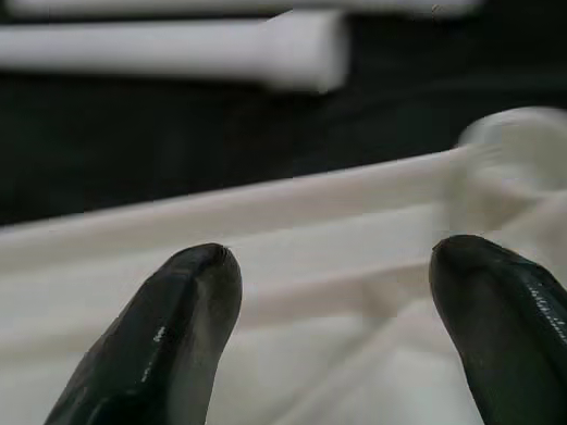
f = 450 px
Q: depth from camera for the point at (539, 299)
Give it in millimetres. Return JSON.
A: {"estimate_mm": 65}
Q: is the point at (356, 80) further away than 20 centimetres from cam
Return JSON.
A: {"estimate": true}
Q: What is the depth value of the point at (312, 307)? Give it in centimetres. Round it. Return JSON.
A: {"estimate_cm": 18}
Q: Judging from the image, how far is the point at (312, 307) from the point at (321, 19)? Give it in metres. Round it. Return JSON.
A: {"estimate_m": 0.19}
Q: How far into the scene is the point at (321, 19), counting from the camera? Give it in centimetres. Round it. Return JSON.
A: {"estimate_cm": 28}
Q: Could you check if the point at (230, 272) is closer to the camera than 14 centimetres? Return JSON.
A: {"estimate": true}
